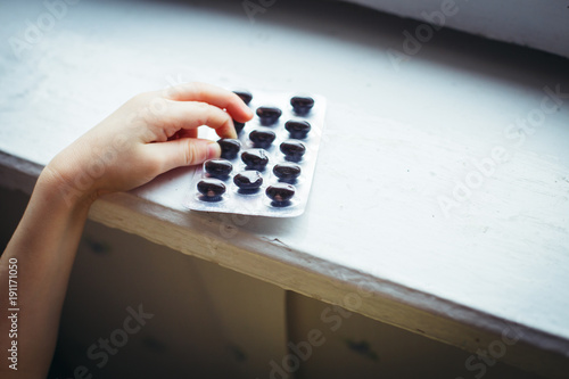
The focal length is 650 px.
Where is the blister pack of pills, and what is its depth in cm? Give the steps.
Location: (264, 158)
Opposite edges: (216, 211), (321, 97)
Size in pixels = √((321 − 216)² + (211 − 97)²) = 155 px
Real size ≈ 8.8 cm
Distance from the camera = focal length × real size / size in pixels = 650 × 8.8 / 155 = 36.9 cm
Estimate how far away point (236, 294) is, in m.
0.46
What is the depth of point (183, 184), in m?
0.37
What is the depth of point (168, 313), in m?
0.52
